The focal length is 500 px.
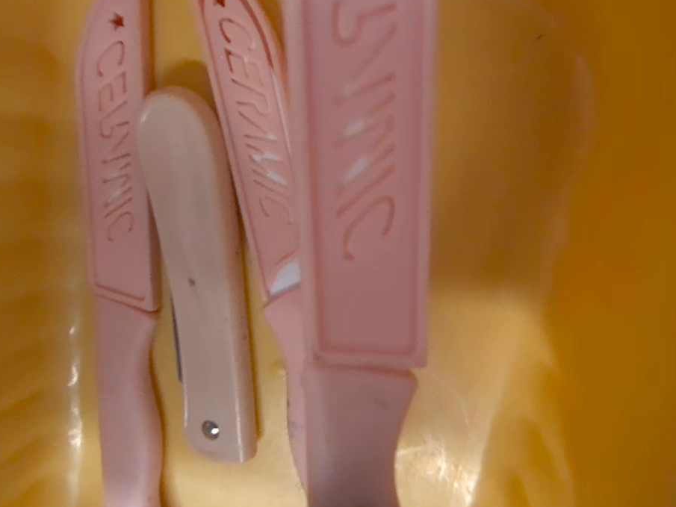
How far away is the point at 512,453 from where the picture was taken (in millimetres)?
142

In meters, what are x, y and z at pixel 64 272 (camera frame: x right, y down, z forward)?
(-0.085, 0.006, 0.159)

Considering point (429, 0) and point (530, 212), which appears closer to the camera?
point (429, 0)

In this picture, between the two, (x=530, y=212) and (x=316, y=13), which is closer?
(x=316, y=13)

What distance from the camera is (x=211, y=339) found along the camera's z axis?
15.3 cm

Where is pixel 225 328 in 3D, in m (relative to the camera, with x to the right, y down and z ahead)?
(-0.034, 0.021, 0.152)

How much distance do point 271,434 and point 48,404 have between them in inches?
2.91

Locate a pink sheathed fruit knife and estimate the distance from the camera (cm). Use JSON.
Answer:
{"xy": [365, 163], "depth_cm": 7.5}

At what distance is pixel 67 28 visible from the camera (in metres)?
0.14

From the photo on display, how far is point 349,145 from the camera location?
7.5 cm

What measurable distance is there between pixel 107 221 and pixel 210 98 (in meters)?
0.05

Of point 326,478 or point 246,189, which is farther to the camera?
point 246,189

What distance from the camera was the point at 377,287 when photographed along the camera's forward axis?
0.259 ft

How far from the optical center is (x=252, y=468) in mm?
162

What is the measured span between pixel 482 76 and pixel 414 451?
101 millimetres

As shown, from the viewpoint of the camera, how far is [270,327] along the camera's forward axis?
0.15 m

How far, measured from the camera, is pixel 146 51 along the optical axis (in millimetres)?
142

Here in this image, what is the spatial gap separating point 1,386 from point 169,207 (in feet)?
0.23
